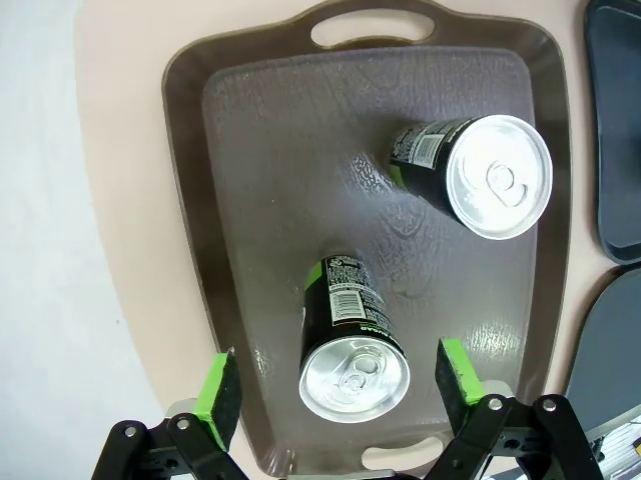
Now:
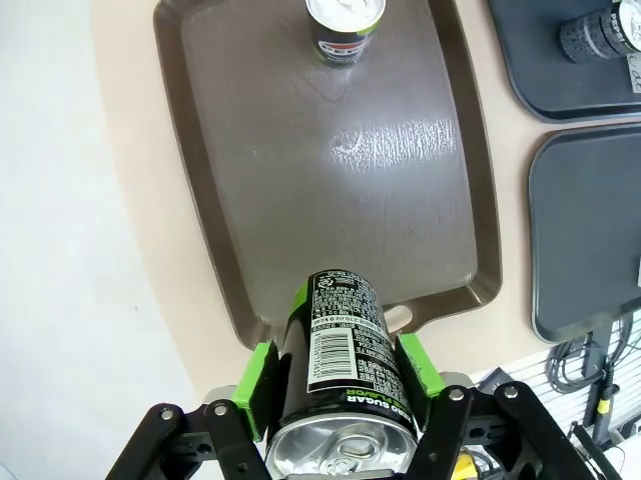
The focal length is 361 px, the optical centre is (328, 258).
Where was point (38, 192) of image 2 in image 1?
[16, 280]
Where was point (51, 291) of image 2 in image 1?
[41, 382]
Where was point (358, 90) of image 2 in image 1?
[435, 223]
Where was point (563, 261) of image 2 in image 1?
[591, 383]
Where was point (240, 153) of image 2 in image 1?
[279, 286]
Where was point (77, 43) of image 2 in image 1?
[54, 94]
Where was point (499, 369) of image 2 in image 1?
hidden
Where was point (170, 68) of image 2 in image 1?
[187, 167]
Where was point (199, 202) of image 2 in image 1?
[226, 345]
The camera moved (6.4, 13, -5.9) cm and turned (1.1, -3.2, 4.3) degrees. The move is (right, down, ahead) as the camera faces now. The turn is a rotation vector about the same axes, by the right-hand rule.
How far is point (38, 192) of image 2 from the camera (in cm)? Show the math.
Match in image 1: (16, 280)
Lens distortion: too large to triangulate
Depth ≈ 33.8 cm
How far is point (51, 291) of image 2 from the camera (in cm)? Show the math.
Match in image 1: (41, 382)
Lens distortion: too large to triangulate
Depth ≈ 38.1 cm
